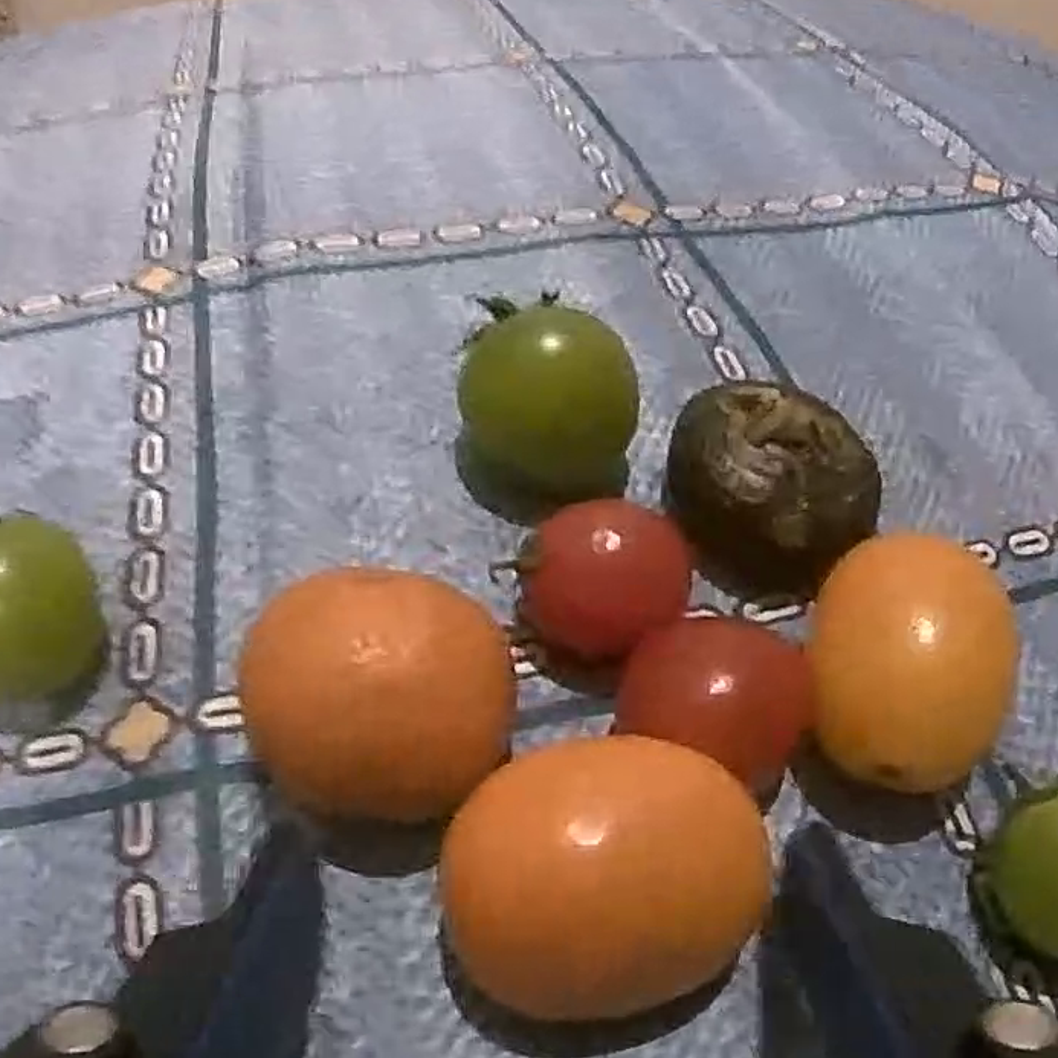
> For a two-finger grasp, how wide is the orange fruit at pixel (379, 692)? [cm] Just the number.
3.7
> Any idea how far the smaller green tomato at pixel (14, 609) is from the blue checked cloth at pixel (150, 280)? [cm] Just the number.
11.9
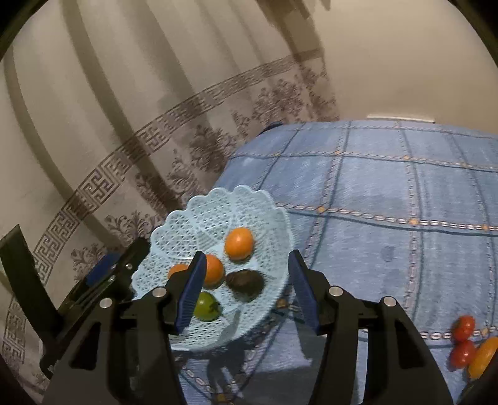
> For a two-finger grasp, how wide is the small orange fruit at pixel (239, 242)? [cm] Just the number.
3.7
> Any idea how far the small orange fruit at pixel (239, 242) is from the green fruit at pixel (208, 310)? [cm] Just the number.
8.7
